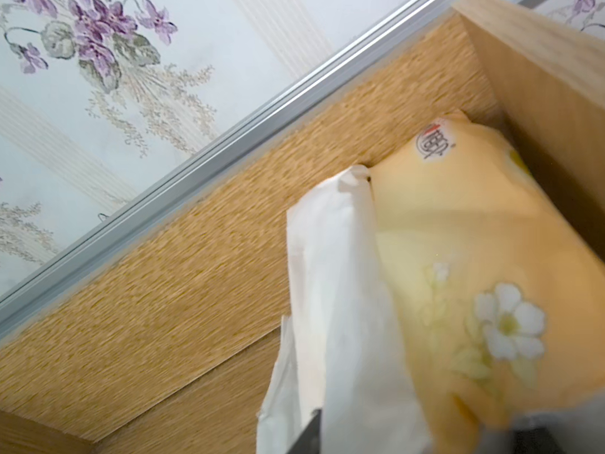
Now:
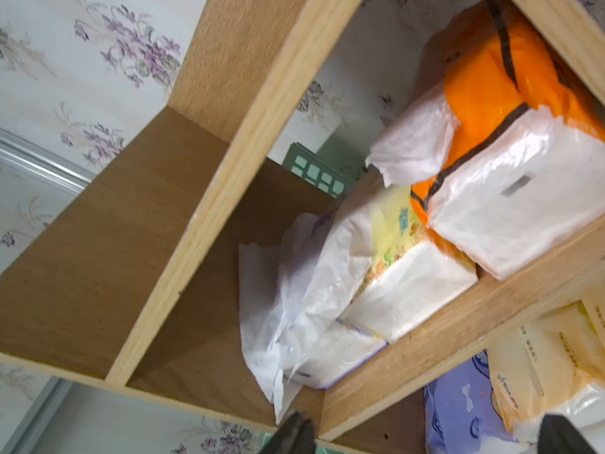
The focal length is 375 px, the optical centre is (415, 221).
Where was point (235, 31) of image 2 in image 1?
[158, 314]
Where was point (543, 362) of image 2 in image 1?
out of view
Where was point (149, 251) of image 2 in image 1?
out of view
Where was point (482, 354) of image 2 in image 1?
out of view
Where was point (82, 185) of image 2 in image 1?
out of view
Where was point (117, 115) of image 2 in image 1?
out of view
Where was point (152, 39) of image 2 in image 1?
out of view
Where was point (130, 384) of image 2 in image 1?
out of view
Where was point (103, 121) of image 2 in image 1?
out of view
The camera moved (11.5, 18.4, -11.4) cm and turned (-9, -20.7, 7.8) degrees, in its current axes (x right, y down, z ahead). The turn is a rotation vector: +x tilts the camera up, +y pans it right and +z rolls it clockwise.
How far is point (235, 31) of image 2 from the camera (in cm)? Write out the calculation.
Match in image 1: (158, 314)
Lens distortion: small, but non-square pixels can throw off triangulation
Depth by eye ≈ 34.2 cm
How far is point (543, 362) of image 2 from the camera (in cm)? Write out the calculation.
Match in image 1: out of view, so can't triangulate
Depth by eye ≈ 28.9 cm
